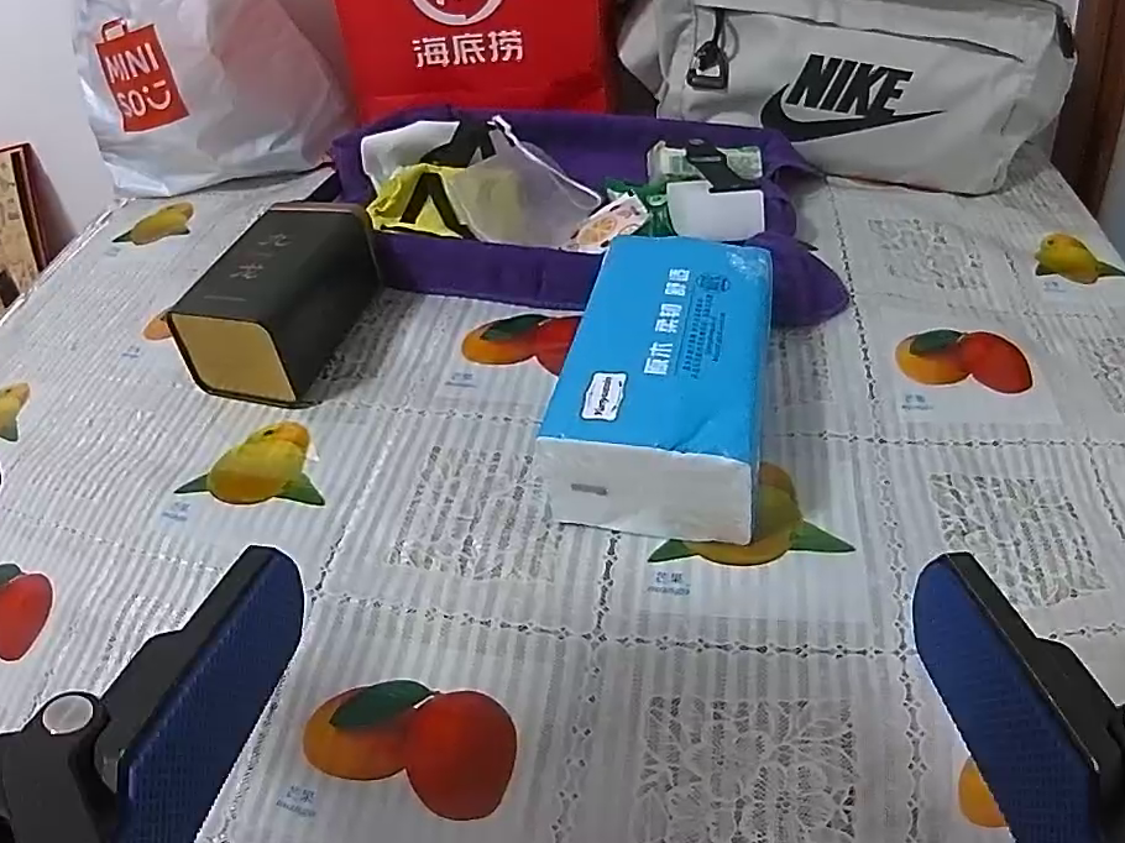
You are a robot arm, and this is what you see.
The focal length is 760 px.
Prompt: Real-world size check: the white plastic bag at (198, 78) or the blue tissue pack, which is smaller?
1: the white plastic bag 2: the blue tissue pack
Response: 2

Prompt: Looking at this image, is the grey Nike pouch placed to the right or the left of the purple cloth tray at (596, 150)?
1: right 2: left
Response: 1

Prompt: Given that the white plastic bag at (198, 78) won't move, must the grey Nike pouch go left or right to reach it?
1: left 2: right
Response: 1

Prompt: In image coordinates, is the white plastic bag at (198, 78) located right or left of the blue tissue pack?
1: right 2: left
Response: 2

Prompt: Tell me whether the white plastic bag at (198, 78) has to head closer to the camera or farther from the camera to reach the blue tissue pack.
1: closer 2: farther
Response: 1

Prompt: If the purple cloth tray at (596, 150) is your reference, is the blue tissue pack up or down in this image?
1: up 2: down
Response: 2

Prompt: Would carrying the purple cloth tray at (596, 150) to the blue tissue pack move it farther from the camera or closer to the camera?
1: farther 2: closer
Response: 2

